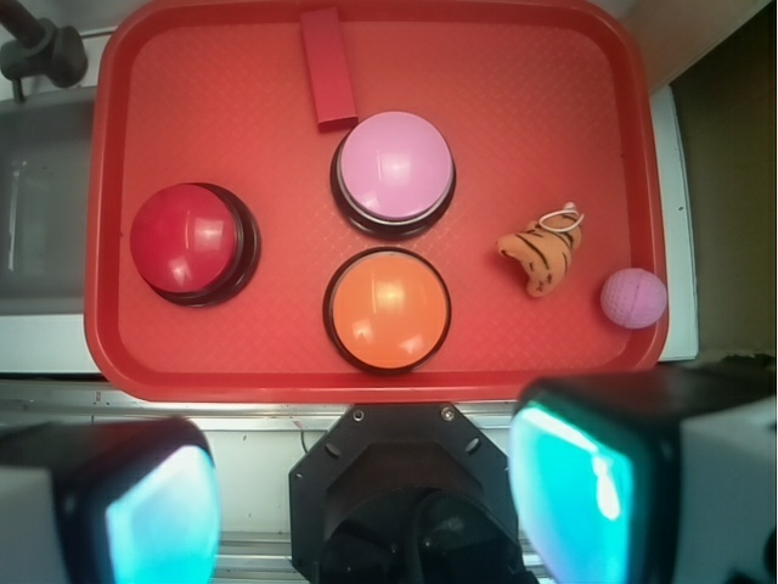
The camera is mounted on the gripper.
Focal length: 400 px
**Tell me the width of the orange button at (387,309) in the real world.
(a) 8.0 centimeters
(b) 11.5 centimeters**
a

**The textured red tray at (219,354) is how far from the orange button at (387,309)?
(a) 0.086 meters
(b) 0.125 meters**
b

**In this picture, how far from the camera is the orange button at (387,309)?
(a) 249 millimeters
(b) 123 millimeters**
a

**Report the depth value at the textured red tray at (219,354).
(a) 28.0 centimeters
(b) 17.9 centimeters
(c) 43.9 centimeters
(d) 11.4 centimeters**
a

